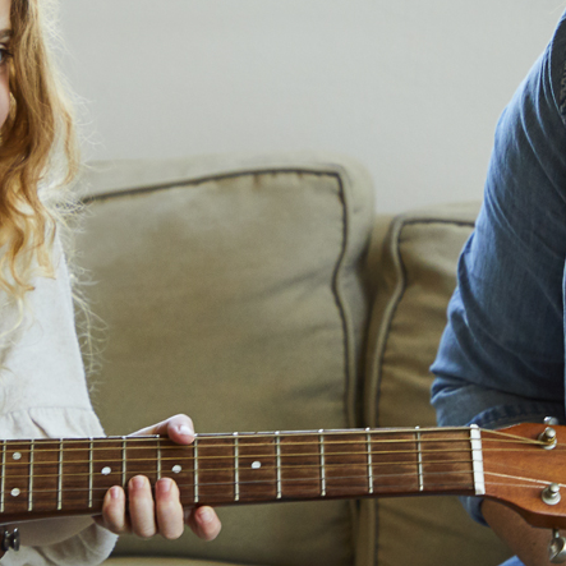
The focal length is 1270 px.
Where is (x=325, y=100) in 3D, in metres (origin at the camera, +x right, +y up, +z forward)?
(0.06, 0.26, 1.79)

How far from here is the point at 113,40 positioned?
179cm

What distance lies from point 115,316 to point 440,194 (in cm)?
53

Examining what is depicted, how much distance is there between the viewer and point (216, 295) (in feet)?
5.05

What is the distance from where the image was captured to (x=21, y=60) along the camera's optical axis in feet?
4.03

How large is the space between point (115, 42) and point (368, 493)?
1.02 m

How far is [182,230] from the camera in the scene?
1.56 metres

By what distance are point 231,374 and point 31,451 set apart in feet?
1.76

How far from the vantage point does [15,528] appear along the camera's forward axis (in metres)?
1.10

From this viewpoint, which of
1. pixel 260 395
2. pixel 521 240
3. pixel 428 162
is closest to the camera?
pixel 521 240

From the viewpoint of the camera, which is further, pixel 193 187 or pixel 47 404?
pixel 193 187

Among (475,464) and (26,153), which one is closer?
(475,464)

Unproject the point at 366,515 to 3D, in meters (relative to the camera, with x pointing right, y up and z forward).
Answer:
(0.10, -0.27, 1.51)

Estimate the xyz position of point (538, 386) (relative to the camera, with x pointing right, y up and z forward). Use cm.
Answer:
(23, -9, 116)

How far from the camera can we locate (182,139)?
1815mm

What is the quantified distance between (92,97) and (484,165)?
56 cm

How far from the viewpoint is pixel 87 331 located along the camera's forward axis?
5.01 feet

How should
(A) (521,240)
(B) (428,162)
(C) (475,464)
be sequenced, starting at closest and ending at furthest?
(C) (475,464)
(A) (521,240)
(B) (428,162)

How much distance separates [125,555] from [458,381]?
1.85ft

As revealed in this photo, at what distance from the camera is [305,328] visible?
60.6 inches

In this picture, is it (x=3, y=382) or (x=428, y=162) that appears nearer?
(x=3, y=382)

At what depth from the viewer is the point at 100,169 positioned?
5.29 ft

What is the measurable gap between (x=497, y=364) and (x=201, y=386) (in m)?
0.47
